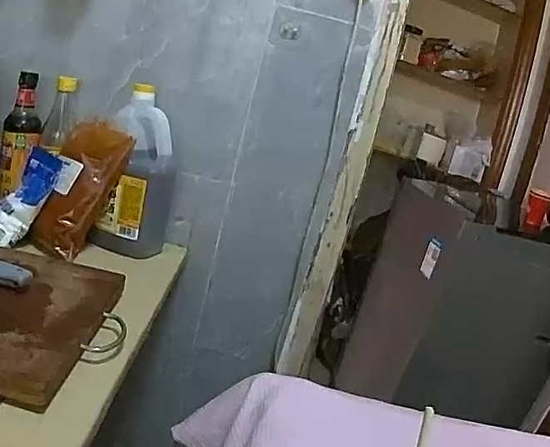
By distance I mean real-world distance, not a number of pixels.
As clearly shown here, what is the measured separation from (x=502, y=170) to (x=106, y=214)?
1.735 m

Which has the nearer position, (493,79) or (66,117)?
(66,117)

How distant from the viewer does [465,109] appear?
2.114 meters

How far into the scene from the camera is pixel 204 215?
2.699 ft

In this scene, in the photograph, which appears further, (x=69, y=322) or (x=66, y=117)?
(x=66, y=117)

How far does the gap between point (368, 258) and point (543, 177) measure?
75.6 cm

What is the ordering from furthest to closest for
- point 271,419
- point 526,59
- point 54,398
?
point 526,59
point 271,419
point 54,398

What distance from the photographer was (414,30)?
198.7cm

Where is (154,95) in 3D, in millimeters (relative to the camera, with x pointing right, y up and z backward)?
(-180, 203, -769)

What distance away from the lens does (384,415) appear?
51.1 centimetres

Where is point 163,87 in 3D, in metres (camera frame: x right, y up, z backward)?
(-0.166, 0.215, -0.767)

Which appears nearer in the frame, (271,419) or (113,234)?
(271,419)

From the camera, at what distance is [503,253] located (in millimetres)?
1222

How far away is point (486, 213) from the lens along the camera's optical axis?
1344 millimetres

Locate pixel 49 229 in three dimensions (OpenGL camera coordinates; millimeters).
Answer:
(-311, 0, -669)

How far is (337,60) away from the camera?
0.764 meters

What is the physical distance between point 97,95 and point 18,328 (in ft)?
1.476

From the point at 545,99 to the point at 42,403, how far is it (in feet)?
6.575

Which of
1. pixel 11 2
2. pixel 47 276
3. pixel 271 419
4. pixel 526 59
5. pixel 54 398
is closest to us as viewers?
pixel 54 398

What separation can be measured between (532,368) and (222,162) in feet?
3.597

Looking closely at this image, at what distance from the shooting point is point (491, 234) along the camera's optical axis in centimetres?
120.6

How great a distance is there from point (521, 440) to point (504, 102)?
1.761 meters

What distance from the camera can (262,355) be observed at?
0.896m
